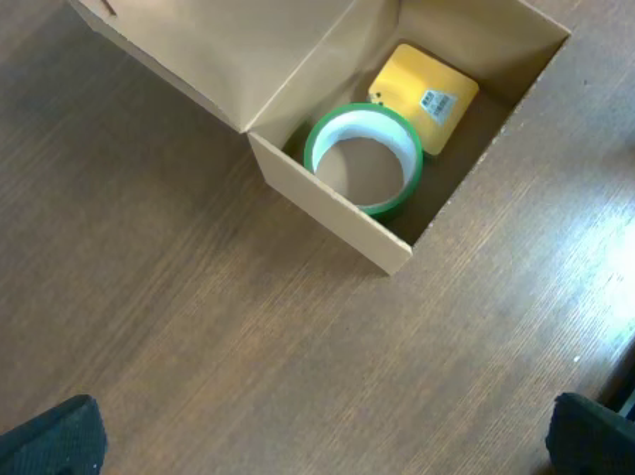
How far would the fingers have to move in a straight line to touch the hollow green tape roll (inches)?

11.7 in

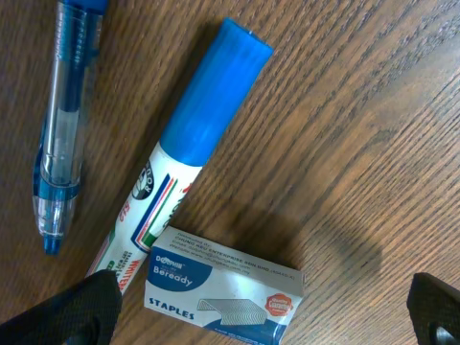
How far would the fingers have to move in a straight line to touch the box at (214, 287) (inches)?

0.7 in

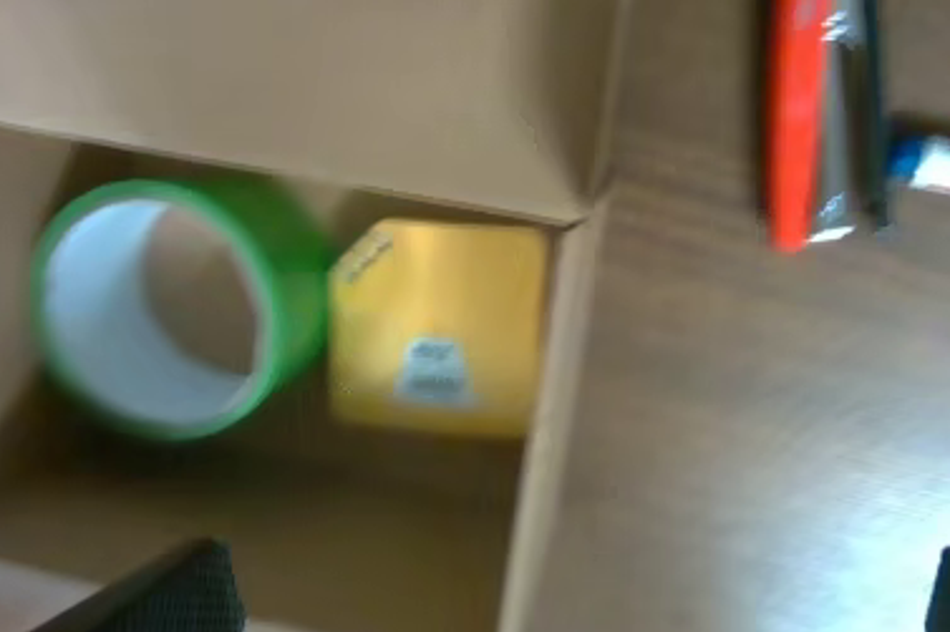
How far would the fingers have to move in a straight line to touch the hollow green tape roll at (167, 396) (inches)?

10.1 in

